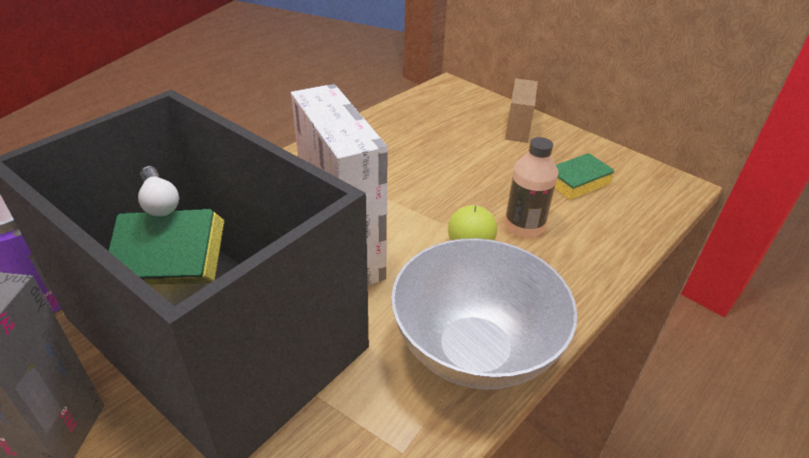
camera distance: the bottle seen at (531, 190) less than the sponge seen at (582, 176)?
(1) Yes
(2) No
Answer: 1
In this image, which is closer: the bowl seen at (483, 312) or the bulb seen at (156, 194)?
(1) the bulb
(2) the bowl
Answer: 1
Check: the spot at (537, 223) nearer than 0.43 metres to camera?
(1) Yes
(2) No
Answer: 2
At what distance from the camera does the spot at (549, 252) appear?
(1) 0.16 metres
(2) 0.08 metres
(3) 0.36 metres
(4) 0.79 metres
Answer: 4
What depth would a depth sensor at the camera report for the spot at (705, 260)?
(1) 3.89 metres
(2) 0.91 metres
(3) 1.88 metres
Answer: 3
